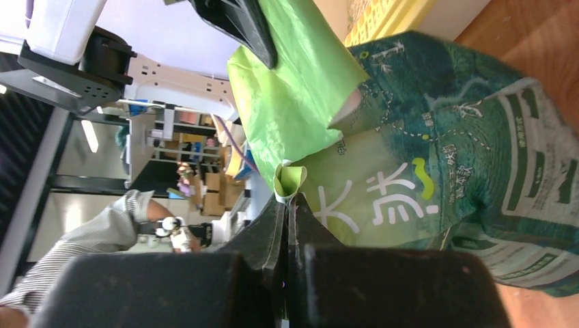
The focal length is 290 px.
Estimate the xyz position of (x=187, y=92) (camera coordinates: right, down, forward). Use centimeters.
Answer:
(-17.2, -12.1, 50.7)

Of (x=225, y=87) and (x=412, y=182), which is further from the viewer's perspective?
(x=225, y=87)

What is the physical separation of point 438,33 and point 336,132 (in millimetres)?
198

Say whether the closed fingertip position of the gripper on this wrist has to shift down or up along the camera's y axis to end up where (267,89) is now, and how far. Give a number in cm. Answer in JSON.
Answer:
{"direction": "up", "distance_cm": 5.9}

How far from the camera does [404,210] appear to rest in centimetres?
14.2

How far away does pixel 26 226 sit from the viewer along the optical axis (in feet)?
11.165

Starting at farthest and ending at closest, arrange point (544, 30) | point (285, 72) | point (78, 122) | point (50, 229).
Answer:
point (78, 122), point (50, 229), point (544, 30), point (285, 72)

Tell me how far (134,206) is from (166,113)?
35.3cm

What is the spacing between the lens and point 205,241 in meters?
1.192

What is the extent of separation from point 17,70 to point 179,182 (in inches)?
137.32

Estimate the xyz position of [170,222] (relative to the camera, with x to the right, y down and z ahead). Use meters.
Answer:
(-0.437, 0.225, 1.099)

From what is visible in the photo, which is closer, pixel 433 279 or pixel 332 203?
pixel 433 279

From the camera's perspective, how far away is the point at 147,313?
3.0 centimetres

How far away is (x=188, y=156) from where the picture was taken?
17.041 feet

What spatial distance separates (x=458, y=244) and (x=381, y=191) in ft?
0.160

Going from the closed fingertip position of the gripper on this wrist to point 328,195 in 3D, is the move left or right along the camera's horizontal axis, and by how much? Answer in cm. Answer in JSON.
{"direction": "right", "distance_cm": 2.1}

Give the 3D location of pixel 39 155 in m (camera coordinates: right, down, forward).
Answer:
(-3.082, -0.087, 3.621)

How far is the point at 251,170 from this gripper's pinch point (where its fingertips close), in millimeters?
905

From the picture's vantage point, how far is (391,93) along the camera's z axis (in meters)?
0.167

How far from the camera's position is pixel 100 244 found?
0.943 metres

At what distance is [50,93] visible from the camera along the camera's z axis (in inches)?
27.84

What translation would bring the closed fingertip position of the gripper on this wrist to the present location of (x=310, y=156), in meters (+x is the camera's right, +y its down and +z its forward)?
(0.013, -0.020, 0.001)

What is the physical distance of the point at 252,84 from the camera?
6.84 inches

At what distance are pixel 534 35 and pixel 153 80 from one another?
1.597 feet

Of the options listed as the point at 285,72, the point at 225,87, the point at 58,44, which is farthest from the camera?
the point at 225,87

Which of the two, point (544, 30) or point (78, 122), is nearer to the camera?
point (544, 30)

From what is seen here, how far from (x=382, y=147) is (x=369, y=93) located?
0.035 metres
